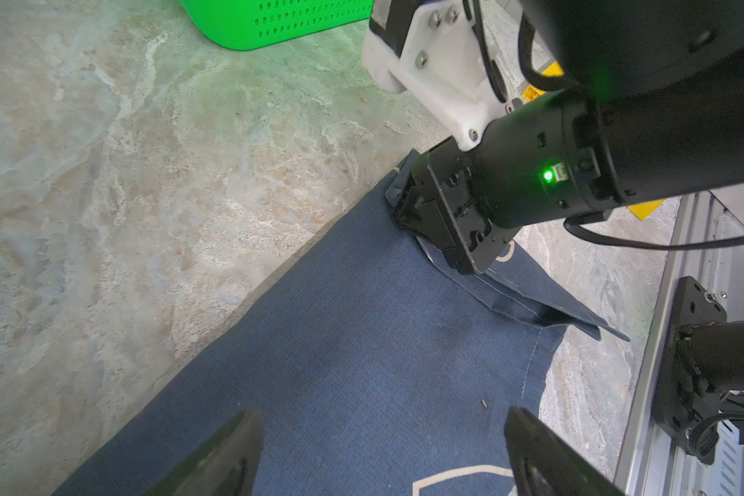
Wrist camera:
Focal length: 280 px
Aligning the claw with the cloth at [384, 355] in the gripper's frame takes 3 mm to the left and 71 mm down.
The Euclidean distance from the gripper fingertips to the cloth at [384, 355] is 116 mm.
